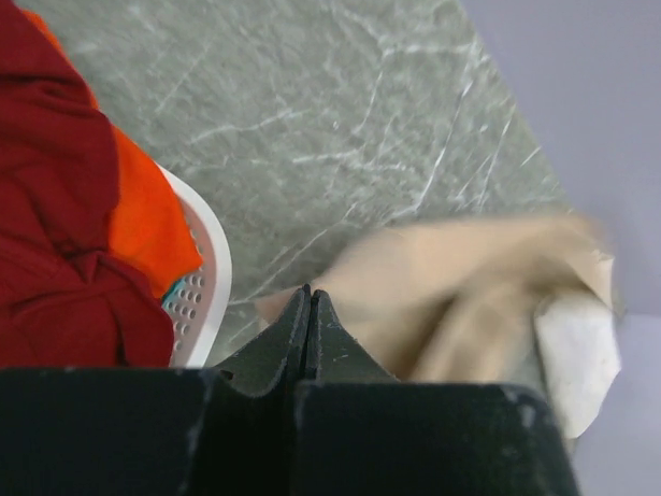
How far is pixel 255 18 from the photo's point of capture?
0.386m

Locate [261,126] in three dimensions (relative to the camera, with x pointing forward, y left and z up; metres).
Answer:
(0.394, 0.064, 0.114)

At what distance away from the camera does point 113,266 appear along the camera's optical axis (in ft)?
0.770

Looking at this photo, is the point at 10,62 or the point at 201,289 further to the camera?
the point at 201,289

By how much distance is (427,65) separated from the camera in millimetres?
517

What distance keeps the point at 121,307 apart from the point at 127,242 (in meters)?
0.041

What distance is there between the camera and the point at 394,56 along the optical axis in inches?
19.15

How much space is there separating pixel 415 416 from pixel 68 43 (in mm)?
374

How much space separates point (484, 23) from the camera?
0.562 metres

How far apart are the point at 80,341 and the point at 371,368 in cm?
23.8

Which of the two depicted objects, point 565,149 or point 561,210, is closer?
point 565,149

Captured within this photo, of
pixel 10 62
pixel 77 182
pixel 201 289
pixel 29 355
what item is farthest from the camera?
pixel 201 289

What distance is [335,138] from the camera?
443 mm

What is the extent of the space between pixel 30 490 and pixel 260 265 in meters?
0.374

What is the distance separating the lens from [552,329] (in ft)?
2.193

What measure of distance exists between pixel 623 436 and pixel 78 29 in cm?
102.5

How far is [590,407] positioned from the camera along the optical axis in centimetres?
72.9

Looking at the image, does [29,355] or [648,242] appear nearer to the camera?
[29,355]

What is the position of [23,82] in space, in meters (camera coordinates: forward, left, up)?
(0.184, 0.136, 0.073)

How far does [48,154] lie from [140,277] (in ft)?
0.276

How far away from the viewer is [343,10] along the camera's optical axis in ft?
1.452

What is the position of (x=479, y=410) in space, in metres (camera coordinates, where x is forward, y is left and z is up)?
(0.032, -0.011, -0.012)

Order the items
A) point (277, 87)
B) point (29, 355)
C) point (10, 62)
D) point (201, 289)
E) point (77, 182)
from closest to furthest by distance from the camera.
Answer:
point (10, 62) < point (77, 182) < point (29, 355) < point (201, 289) < point (277, 87)
